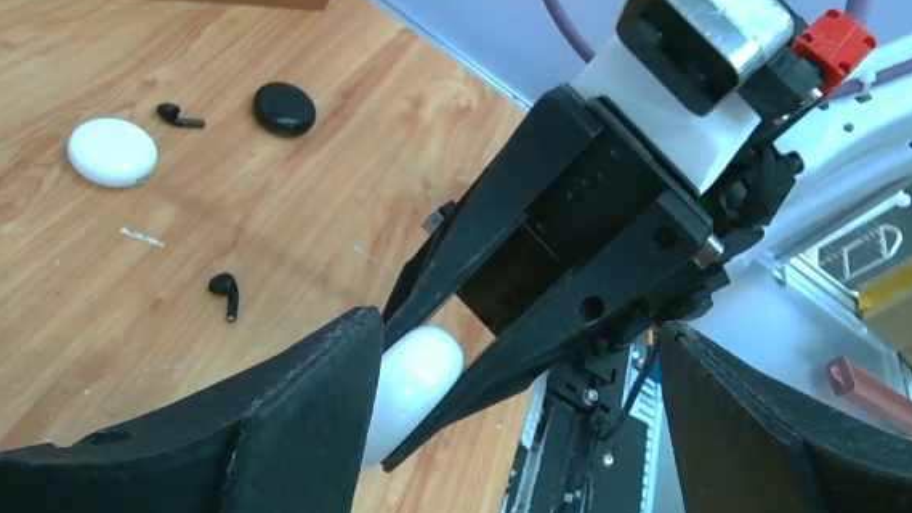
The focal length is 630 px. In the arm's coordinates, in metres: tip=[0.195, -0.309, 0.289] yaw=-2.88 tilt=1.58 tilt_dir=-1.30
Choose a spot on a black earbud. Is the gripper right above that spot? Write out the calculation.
Black earbud: at (225, 284)
Spot straight below the gripper: (439, 393)
Gap right in the image ~ -0.066 m
Gap up in the image ~ 0.154 m
Image right, in the arm's axes = (cos(yaw), sin(yaw)) = (cos(-2.88), sin(-2.88)) = (-0.966, -0.259)
Image up, in the arm's axes = (-sin(yaw), cos(yaw)) = (0.259, -0.966)
Move = gap right * image right + gap up * image up = -0.066 * (-0.966, -0.259) + 0.154 * (0.259, -0.966) = (0.104, -0.132) m
New position = tip + move = (0.195, -0.309) + (0.104, -0.132) = (0.299, -0.441) m
Distance to move = sqrt(0.104**2 + (-0.132)**2) = 0.168 m
Lined up (within 0.02 m)? 0.168 >= 0.02, so no
